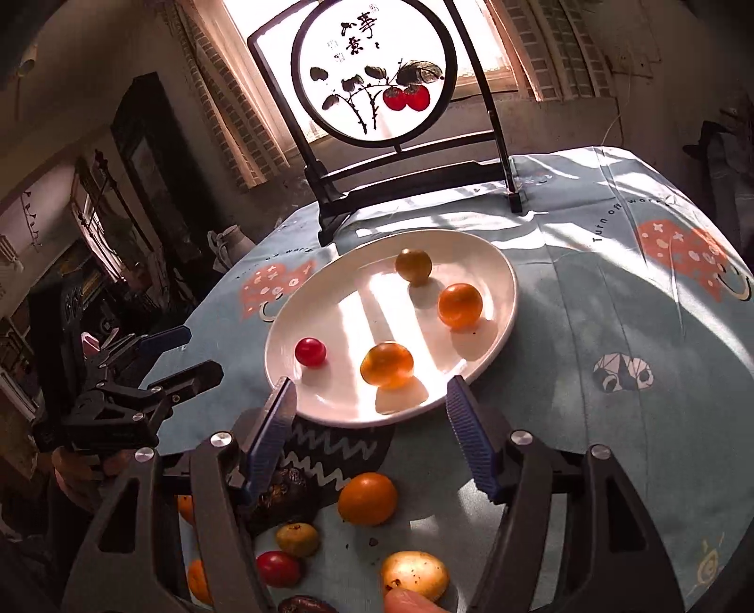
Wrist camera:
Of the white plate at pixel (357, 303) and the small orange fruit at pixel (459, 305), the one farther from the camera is the white plate.
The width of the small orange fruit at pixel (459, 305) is 3.8 centimetres.
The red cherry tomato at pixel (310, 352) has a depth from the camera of 26.9 centimetres.
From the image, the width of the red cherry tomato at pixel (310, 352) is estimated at 3.1 centimetres.
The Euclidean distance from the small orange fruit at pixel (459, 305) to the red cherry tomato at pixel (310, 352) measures 14.3 centimetres.
